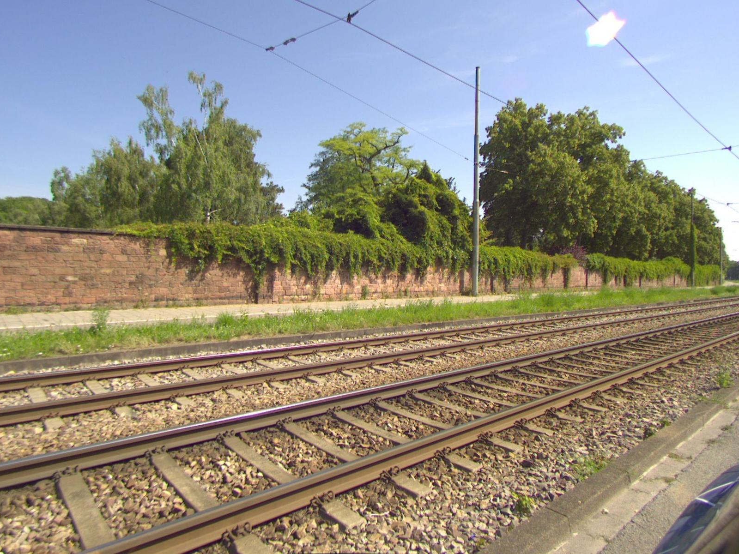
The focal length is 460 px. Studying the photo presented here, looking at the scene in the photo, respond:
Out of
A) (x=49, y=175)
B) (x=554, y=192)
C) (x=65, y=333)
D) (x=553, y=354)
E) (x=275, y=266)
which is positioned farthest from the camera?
(x=49, y=175)

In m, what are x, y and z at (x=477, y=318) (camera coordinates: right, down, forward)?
(3.17, 1.18, 13.76)

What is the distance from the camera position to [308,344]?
28.1ft

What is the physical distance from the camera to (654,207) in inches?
2053

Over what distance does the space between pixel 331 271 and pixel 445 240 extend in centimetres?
763

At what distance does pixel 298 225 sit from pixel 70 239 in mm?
8133

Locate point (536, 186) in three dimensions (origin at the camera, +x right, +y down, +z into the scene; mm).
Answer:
(13135, -6875, 36911)

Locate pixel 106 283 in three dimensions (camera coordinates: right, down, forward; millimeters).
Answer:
(-7196, 181, 12143)

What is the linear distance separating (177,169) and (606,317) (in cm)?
2484

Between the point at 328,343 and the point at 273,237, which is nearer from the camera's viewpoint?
the point at 328,343

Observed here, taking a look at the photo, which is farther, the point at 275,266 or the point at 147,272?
the point at 275,266

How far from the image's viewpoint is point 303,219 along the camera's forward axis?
18599mm

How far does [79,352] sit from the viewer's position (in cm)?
674

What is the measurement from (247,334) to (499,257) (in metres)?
20.3

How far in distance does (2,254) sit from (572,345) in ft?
43.9

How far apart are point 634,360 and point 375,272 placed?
11.8 m

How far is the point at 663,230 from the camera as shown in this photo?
63.7m

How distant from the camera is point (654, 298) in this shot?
25189 millimetres

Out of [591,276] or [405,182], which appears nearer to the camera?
[405,182]

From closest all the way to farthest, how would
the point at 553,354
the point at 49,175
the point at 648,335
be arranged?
the point at 553,354 < the point at 648,335 < the point at 49,175

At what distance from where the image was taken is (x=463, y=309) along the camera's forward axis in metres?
14.1

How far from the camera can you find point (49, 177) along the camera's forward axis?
7169cm

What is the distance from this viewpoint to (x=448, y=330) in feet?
37.7
